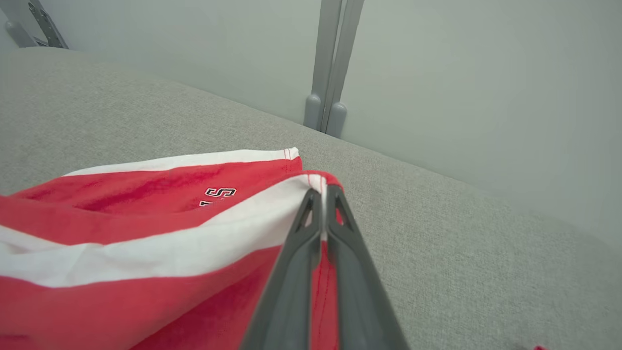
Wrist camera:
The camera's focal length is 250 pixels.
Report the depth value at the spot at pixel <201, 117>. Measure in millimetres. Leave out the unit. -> 337
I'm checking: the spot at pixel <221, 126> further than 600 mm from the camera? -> No
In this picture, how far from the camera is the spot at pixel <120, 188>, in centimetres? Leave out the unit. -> 23.0
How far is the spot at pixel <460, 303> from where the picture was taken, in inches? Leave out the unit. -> 8.8
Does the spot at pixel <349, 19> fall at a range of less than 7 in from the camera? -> No
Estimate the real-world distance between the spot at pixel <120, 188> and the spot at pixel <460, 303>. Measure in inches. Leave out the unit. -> 13.1
